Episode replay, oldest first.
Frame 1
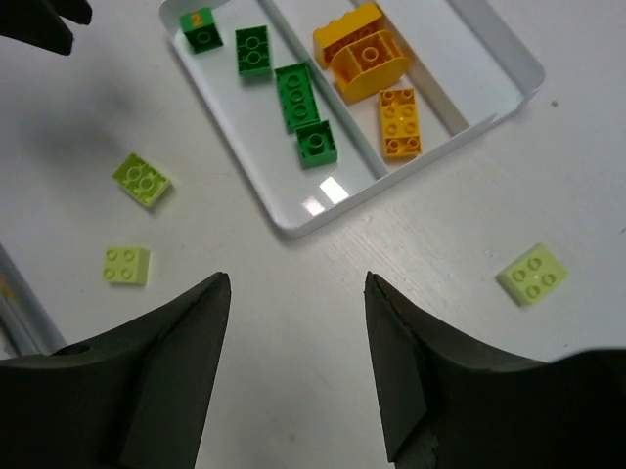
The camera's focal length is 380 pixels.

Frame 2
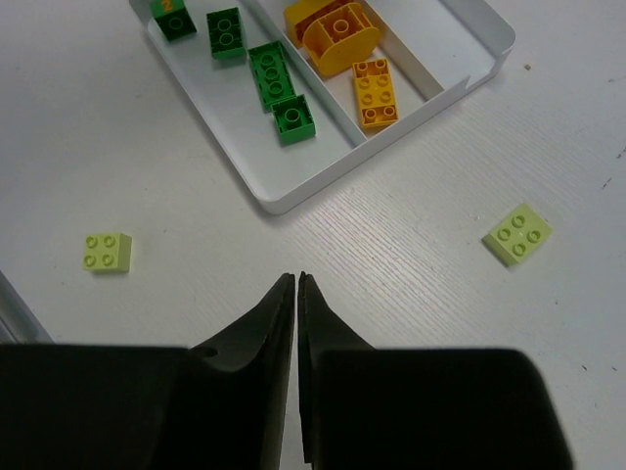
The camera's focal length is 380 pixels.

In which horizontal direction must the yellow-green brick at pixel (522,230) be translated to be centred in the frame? Left
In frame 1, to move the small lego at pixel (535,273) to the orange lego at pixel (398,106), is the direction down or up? Up
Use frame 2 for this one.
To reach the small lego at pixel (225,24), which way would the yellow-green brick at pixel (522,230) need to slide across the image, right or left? Left
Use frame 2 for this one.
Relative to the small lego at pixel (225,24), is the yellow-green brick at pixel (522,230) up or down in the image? Down
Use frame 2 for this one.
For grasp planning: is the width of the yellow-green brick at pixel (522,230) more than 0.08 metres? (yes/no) No
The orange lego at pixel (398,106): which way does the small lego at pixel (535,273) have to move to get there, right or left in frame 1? Left
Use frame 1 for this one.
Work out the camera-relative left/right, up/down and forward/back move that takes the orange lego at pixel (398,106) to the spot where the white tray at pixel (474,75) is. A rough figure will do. 0.08 metres to the right, 0.04 metres up, 0.02 metres forward
